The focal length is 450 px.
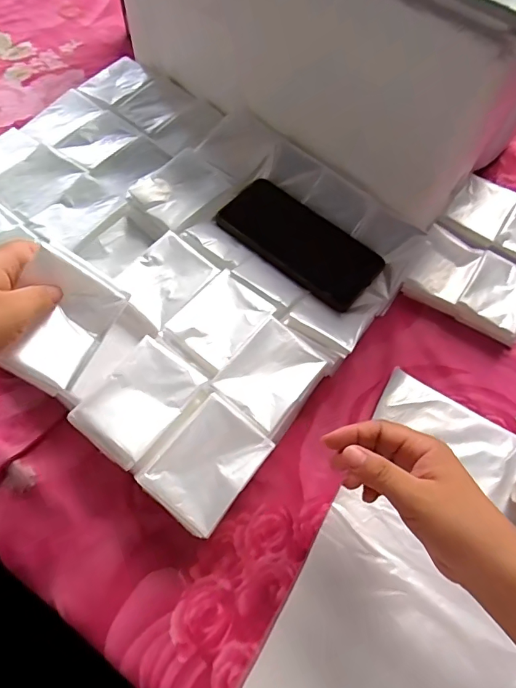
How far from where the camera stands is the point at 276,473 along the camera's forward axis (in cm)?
39.4

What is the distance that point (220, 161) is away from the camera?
1.555 feet

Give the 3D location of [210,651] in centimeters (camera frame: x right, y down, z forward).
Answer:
(-3.6, 23.1, 33.7)

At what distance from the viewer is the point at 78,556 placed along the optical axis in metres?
0.36

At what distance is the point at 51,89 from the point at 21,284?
0.46 metres

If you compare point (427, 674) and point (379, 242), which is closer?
point (427, 674)

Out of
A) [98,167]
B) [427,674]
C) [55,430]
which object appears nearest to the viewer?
[427,674]

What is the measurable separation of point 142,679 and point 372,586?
0.19m

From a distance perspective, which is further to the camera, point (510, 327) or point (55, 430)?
point (510, 327)

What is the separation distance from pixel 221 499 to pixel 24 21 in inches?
30.67

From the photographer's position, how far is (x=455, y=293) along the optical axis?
0.46 m

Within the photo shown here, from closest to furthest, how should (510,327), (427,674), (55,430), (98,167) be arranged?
(427,674)
(55,430)
(510,327)
(98,167)

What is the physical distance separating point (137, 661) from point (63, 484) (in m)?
0.15

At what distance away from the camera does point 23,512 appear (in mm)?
375

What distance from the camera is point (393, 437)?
0.30 metres

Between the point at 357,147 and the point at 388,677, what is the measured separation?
0.46 meters

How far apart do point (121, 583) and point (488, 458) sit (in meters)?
0.33

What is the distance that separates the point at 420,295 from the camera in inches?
18.64

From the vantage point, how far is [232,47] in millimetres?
483

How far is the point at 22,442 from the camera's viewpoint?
0.39 m

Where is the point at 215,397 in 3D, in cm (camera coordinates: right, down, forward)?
(-3.3, 4.2, 34.9)

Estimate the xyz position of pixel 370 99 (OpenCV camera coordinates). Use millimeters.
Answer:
(104, -227, 417)

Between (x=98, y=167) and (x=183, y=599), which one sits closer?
(x=183, y=599)
